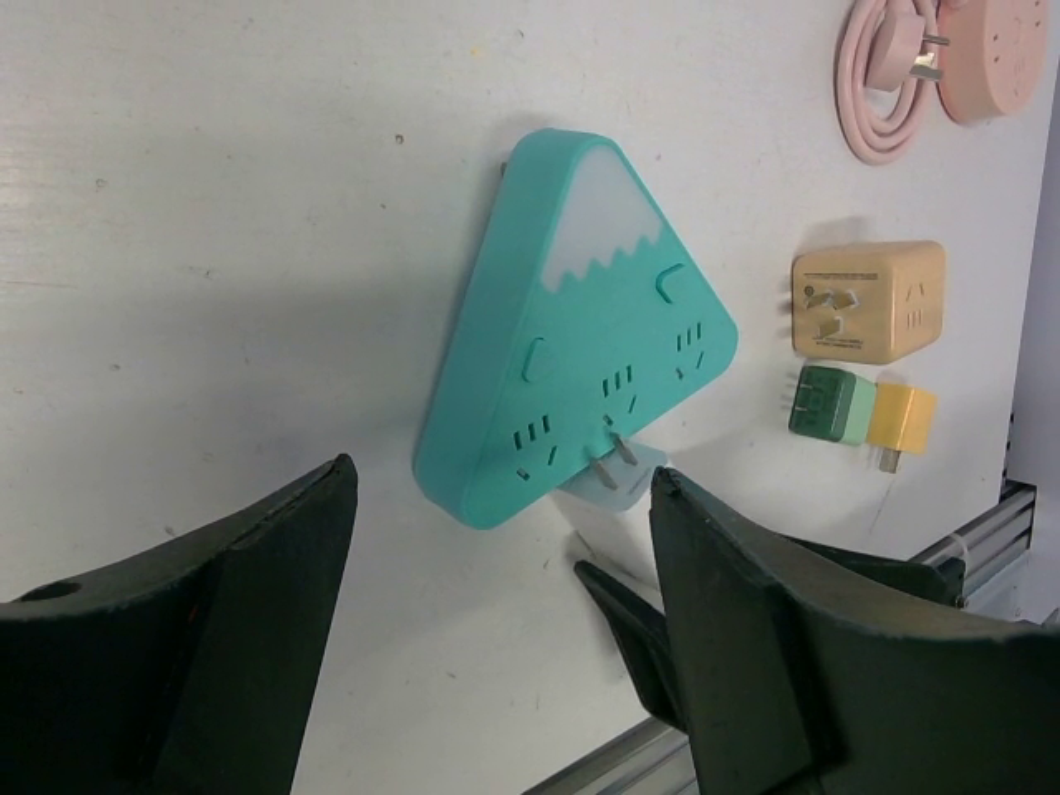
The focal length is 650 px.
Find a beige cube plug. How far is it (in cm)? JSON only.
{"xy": [867, 298], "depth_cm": 32.4}
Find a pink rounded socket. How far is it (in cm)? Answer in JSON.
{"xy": [999, 37], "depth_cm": 39.7}
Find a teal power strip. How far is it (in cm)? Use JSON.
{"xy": [590, 327], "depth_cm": 22.3}
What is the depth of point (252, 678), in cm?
9.4
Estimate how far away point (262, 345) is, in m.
0.198
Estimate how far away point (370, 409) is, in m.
0.222
